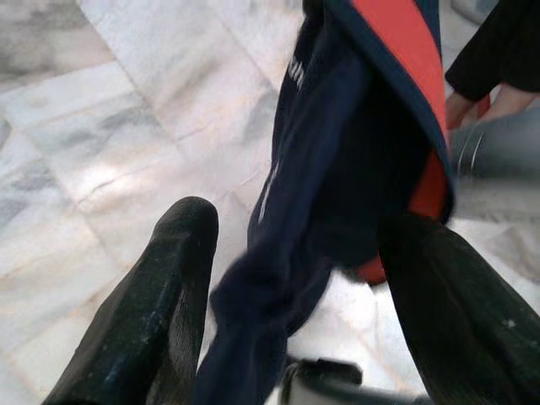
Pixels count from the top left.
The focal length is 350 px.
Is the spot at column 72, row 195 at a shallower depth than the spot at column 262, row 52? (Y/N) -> Y
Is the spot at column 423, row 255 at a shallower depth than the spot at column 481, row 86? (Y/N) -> Y
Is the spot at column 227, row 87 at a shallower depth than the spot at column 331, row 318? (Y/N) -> N
